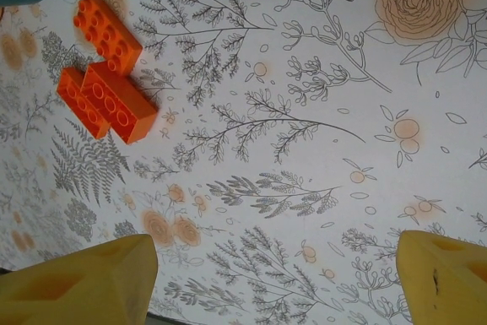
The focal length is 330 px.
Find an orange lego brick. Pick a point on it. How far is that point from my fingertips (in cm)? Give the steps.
Where the fingertips would meet: at (276, 247), depth ≈ 9.3 cm
Orange lego brick: at (115, 44), depth ≈ 25.5 cm
Ahead = object depth - fingertip depth = 25.5 - 9.3 = 16.2 cm
Right of the fingertips ≈ -12.4 cm
Down from the fingertips ≈ -9.6 cm
Distance = √(ahead² + right² + down²) = √(16.2² + (-12.4)² + (-9.6)²) = 22.5 cm
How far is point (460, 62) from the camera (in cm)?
15.5
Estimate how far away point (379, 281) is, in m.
0.21
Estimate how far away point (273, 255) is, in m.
0.25
